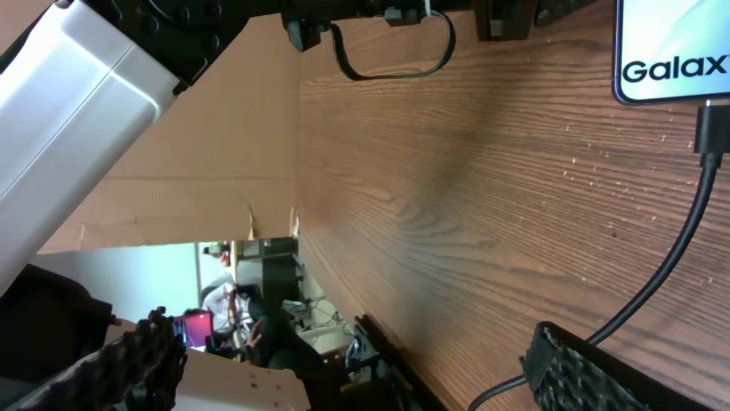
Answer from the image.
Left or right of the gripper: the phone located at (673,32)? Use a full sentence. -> Horizontally, the phone located at (673,32) is offset from the gripper to the right.
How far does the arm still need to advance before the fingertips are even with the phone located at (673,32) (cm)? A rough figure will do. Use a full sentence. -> Moving straight along its axis, the tool tip reaches the level of the phone located at (673,32) after 14 centimetres.
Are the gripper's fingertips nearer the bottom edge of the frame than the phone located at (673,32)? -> Yes.
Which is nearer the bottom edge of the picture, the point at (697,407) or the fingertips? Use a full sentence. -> The point at (697,407) is nearer the bottom of the picture than the fingertips.
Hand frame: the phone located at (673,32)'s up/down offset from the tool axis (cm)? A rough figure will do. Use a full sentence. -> The up/down offset of the phone located at (673,32) from the tool axis, in the tool frame, is 7 centimetres up.
